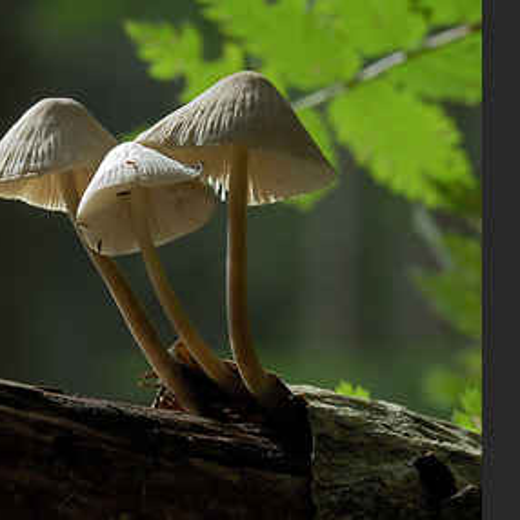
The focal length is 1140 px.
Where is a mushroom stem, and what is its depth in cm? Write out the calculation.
Pixel: (239, 282)
Endpoints: (237, 148), (251, 393)
Span in the image = sqrt((251 - 237)^2 + (393 - 148)^2) = 245 px
Physical span ≈ 4.8 cm
Depth = focal length * physical span / span in the image = 1140 * 4.8 / 245 = 22.3 cm
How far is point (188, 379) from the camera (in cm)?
22.9
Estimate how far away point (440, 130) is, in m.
0.330
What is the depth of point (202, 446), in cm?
21.3
